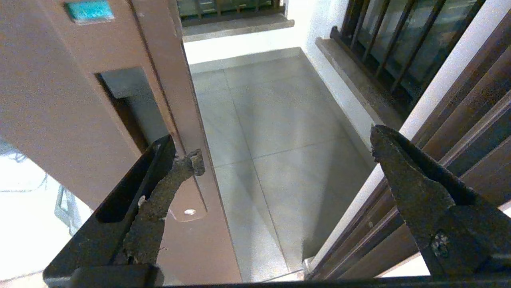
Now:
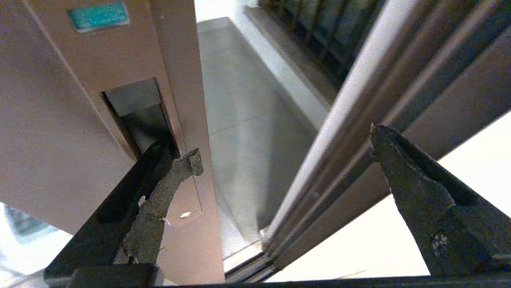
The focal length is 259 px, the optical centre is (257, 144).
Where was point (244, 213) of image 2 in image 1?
[290, 239]
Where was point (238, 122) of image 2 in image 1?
[296, 146]
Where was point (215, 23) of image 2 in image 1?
[286, 52]
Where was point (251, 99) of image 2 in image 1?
[312, 126]
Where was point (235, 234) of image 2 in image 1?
[278, 258]
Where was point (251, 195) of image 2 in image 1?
[300, 221]
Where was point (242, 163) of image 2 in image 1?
[294, 187]
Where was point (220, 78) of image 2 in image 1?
[285, 103]
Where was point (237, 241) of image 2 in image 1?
[279, 265]
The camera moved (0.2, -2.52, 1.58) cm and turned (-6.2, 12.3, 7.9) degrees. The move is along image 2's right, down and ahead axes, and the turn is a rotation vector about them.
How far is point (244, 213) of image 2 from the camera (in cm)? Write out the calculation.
In image 1: (290, 239)
Lens distortion: small
With the camera's turn undone = (290, 239) rotated by (6.2, -12.3, -7.9) degrees = (244, 206)
Shift in y = 206 − 213 = -7 px, too small to triangulate
Depth ≈ 98.2 cm
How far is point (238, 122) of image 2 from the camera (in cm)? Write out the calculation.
In image 1: (296, 146)
Lens distortion: small
With the camera's turn undone = (296, 146) rotated by (6.2, -12.3, -7.9) degrees = (238, 116)
Shift in y = 116 − 122 = -6 px, too small to triangulate
Depth ≈ 115.6 cm
